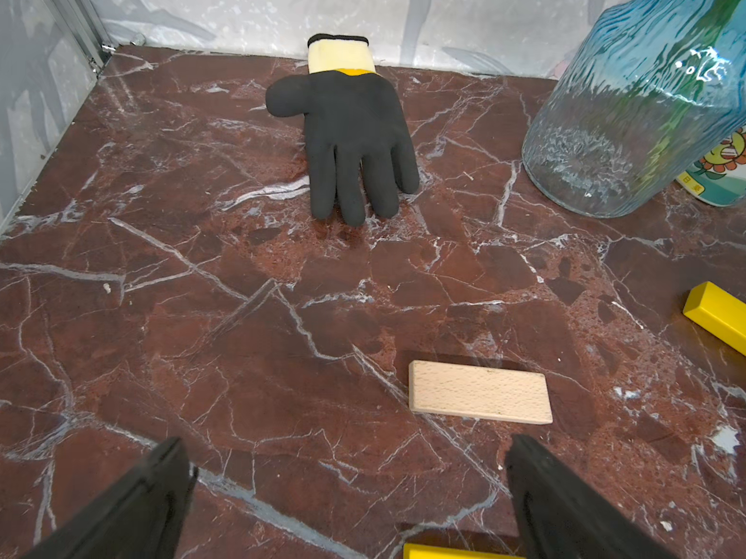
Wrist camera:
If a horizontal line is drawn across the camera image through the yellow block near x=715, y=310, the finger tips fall below it.
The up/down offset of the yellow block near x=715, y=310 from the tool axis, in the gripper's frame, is 0.05 meters down.
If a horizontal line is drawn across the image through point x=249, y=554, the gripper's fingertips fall above it.
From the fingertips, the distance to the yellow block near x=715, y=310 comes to 0.32 meters.
